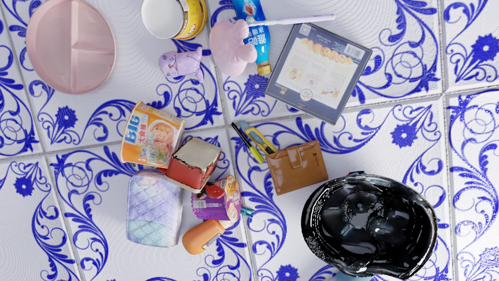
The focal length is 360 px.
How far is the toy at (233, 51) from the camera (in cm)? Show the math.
Edges: (237, 20), (237, 76)
True size ≈ 12.0 cm
Apparent size = 76 − 20 = 56 px
Depth = focal length × true size / apparent size = 360 × 12.0 / 56 = 77.1 cm
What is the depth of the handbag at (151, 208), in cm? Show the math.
Edges: (153, 170), (153, 246)
True size ≈ 19.5 cm
Apparent size = 246 − 170 = 76 px
Depth = focal length × true size / apparent size = 360 × 19.5 / 76 = 92.4 cm
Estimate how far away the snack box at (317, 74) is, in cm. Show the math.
Edges: (335, 33), (299, 110)
True size ≈ 18.8 cm
Apparent size = √((335 − 299)² + (110 − 33)²) = 85 px
Depth = focal length × true size / apparent size = 360 × 18.8 / 85 = 79.6 cm
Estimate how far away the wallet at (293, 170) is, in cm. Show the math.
Edges: (270, 174), (323, 159)
True size ≈ 13.1 cm
Apparent size = √((323 − 270)² + (174 − 159)²) = 55 px
Depth = focal length × true size / apparent size = 360 × 13.1 / 55 = 85.7 cm
